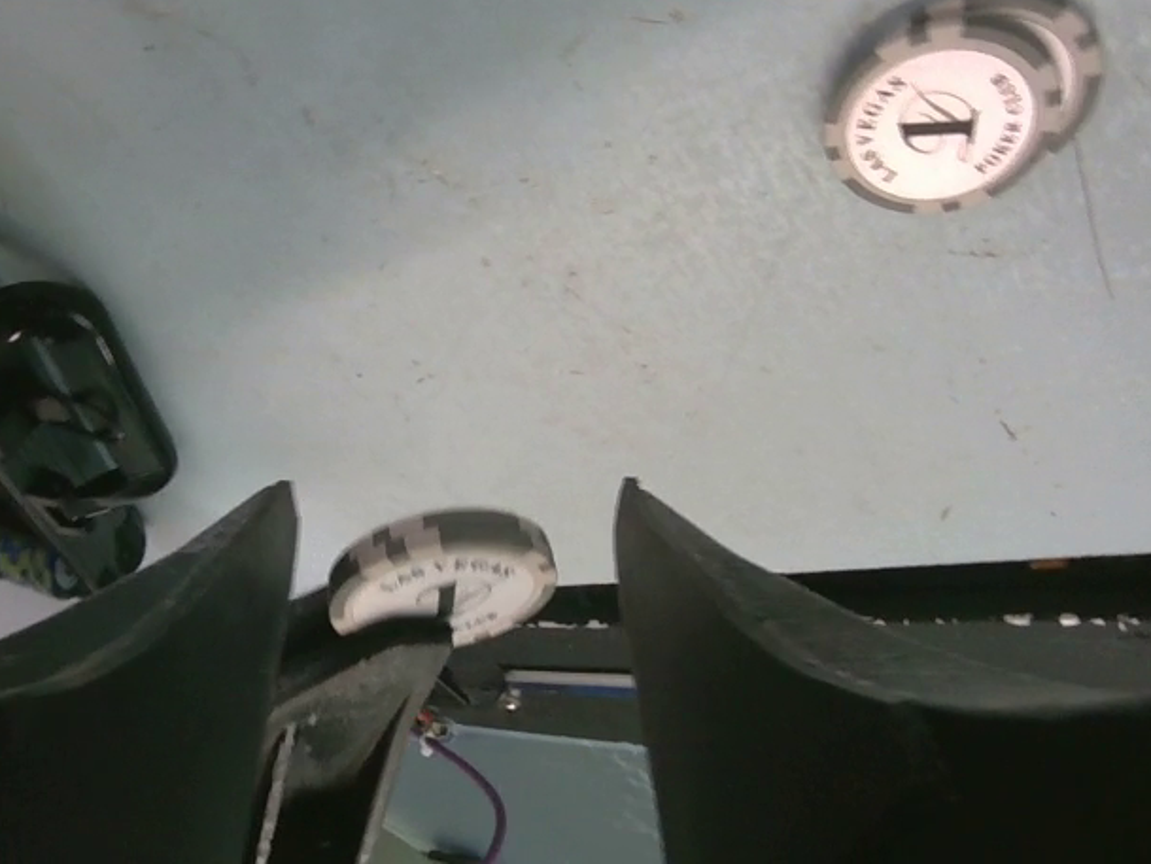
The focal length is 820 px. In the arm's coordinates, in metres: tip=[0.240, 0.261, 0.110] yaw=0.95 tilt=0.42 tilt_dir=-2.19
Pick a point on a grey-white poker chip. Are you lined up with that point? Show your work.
Grey-white poker chip: pixel (458, 566)
Where the gripper would land: (453, 503)
Offset right in the picture: about 0.008 m
Offset up in the picture: about 0.007 m, ignoring height (the point only appears below the landing spot because of the viewpoint)
Picture right, in the arm's axes = (cos(yaw), sin(yaw)) = (cos(0.95), sin(0.95)) = (0.582, 0.813)
Picture up, in the arm's axes = (-sin(yaw), cos(yaw)) = (-0.813, 0.582)
Move = offset right * picture right + offset up * picture up = 0.008 * (0.582, 0.813) + 0.007 * (-0.813, 0.582) = (-0.001, 0.011) m
Target = tip + move = (0.240, 0.261) + (-0.001, 0.011) = (0.239, 0.272) m
Length of the move = sqrt((-0.001)^2 + 0.011^2) = 0.011 m
Lined up (within 0.02 m)? 0.011 < 0.02, so yes
